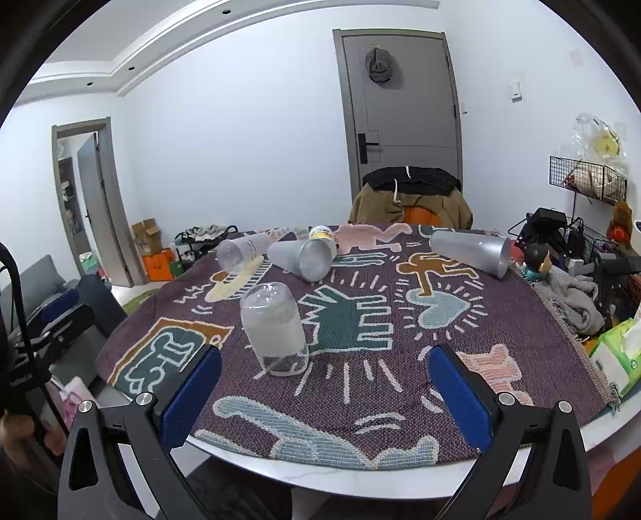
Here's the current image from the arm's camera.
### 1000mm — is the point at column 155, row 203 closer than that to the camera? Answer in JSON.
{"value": false}

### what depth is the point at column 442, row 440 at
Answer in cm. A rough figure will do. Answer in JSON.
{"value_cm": 18}

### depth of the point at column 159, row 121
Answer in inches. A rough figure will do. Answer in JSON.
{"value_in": 65}

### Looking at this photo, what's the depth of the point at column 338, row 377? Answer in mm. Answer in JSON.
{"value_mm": 275}

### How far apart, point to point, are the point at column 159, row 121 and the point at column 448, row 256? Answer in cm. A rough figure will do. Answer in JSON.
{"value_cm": 266}

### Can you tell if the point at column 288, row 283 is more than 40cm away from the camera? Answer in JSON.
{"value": true}

